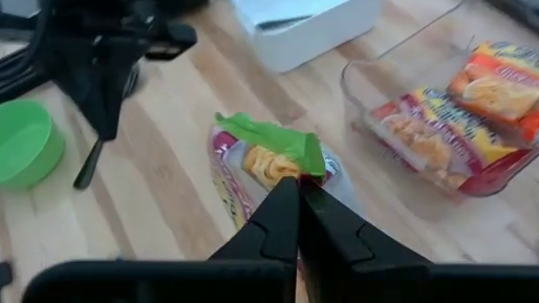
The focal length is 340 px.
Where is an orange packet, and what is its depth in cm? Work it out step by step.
Position in the image: (519, 87)
Edges: (500, 122), (538, 53)
Apparent size = √((538 - 500)² + (122 - 53)²) = 79 px
True size ≈ 8.9 cm
Depth = focal length · true size / apparent size = 340 · 8.9 / 79 = 38.3 cm
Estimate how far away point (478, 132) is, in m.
0.343
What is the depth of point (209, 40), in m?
0.528
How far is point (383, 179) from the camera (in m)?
0.383
